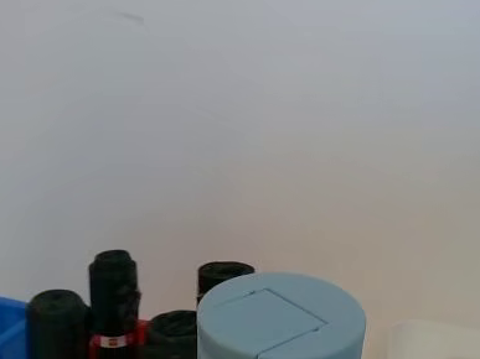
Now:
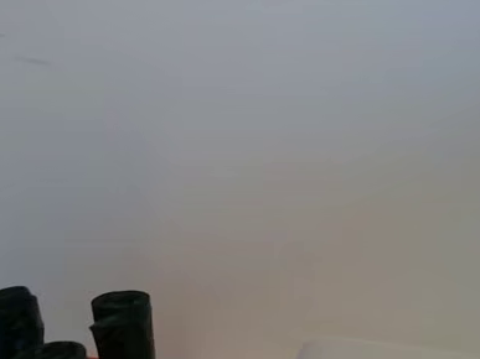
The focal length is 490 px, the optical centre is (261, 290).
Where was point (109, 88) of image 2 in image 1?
[207, 52]
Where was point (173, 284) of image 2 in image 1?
[250, 256]
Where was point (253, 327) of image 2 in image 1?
hidden
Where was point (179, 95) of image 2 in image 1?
[279, 65]
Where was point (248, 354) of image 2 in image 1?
hidden
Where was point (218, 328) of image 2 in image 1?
hidden
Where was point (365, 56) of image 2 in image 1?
out of view
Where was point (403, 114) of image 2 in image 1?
out of view
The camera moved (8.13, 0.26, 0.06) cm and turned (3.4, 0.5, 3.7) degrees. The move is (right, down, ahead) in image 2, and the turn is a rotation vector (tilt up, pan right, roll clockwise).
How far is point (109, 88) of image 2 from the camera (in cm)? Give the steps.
In image 1: (207, 52)
Lens distortion: small
Without the rotation = (207, 52) rotated by (-3.4, -0.5, -3.7) degrees = (190, 91)
Parallax in x = 190 - 109 = 81 px
Pixels from centre = 190 - 261 = -71 px
Depth = (focal length * move right - pixels from centre * move ahead) / parallax = (490 * 8.13 - (-71) * 0.06) / 81 = (3983.7 - (-4.26)) / 81 = 3987.96 / 81 = 49.2 cm
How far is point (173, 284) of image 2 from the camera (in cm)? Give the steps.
In image 1: (250, 256)
Lens distortion: small
Without the rotation = (250, 256) rotated by (-3.4, -0.5, -3.7) degrees = (245, 286)
Parallax in x = 245 - 173 = 72 px
Pixels from centre = 245 - 261 = -16 px
Depth = (focal length * move right - pixels from centre * move ahead) / parallax = (490 * 8.13 - (-16) * 0.06) / 72 = (3983.7 - (-0.96)) / 72 = 3984.66 / 72 = 55.3 cm
